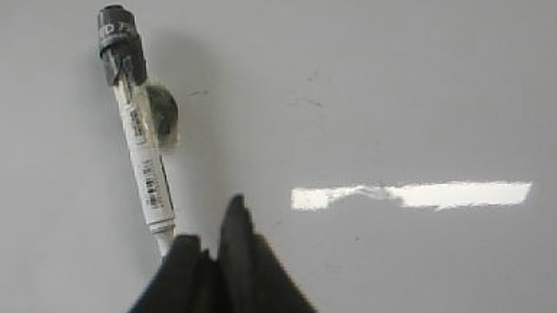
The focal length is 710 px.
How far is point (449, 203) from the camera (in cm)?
36.0
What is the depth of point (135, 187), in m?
0.369
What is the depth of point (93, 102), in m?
0.379
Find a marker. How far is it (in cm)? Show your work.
Position in the image: (120, 39)
Opposite edges: (112, 7), (159, 250)
Span in pixels = √((159 − 112)² + (250 − 7)²) = 248 px
Physical span ≈ 12.4 cm
Depth = focal length × physical span ÷ span in pixels = 710 × 12.4 ÷ 248 = 35.5 cm
